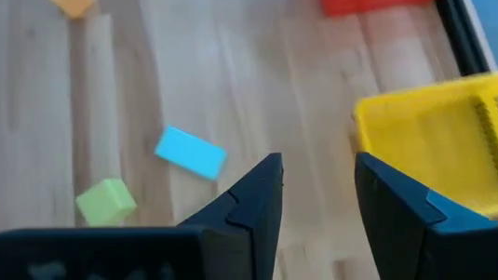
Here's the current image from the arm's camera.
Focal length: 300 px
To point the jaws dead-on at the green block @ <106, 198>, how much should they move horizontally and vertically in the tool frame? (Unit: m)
left by 0.168 metres and down by 0.100 metres
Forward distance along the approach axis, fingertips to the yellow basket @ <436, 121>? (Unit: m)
0.195 metres
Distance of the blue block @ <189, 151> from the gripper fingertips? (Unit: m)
0.202 metres
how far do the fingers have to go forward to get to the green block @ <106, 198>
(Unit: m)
0.115 metres
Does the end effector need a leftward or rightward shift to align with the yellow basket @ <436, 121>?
right
